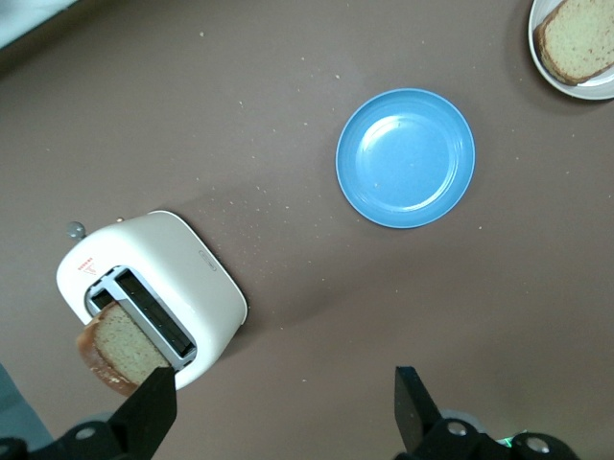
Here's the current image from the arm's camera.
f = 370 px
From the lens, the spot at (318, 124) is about 22 inches away.
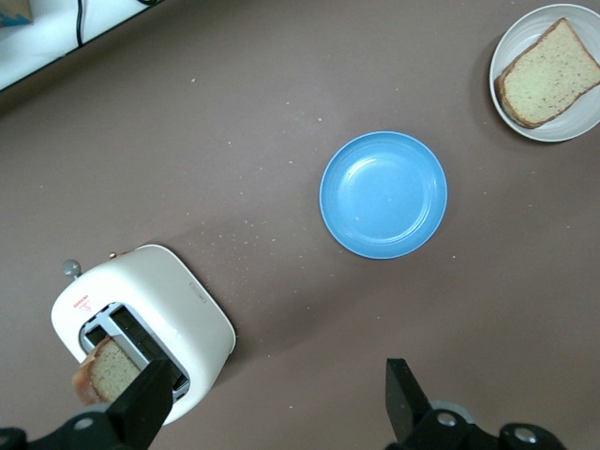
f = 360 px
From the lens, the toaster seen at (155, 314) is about 18 inches away.
